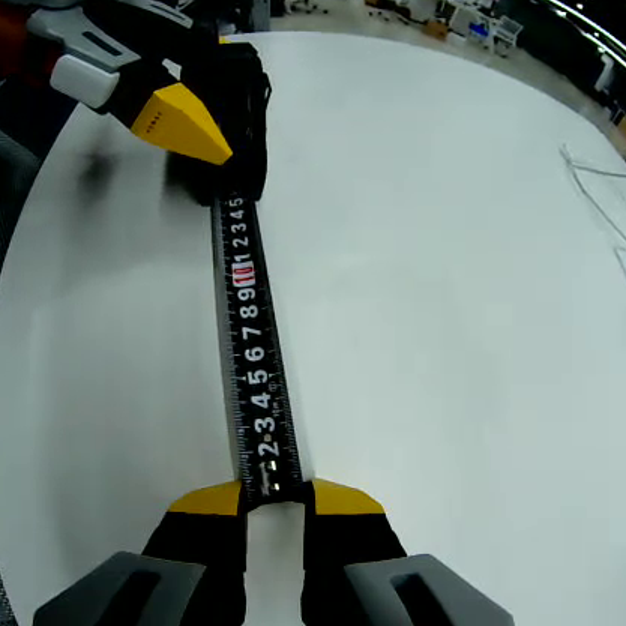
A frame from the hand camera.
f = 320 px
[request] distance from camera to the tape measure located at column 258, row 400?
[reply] Roughly 12.0 centimetres
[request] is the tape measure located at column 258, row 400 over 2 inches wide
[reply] No
